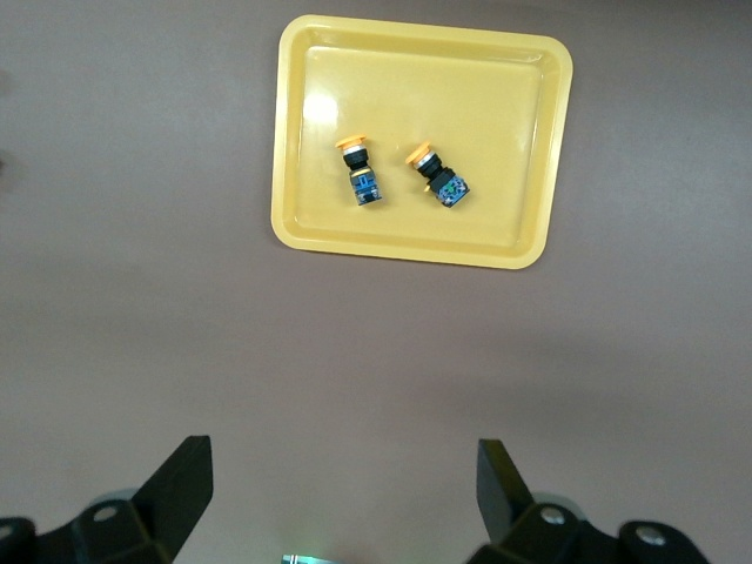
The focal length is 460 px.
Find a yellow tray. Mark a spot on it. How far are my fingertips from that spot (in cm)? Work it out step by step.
Where the fingertips would meet: pixel (348, 449), depth ≈ 16.4 cm
Yellow tray: pixel (484, 94), depth ≈ 54.4 cm
Forward = object depth − fingertip depth = 54.4 − 16.4 = 38.0 cm
Right of the fingertips ≈ 13.8 cm
Down from the fingertips ≈ -28.7 cm
Distance = √(forward² + right² + down²) = √(38.0² + 13.8² + (-28.7)²) = 49.6 cm
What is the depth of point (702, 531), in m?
0.65
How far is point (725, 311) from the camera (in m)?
0.59
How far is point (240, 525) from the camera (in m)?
0.67
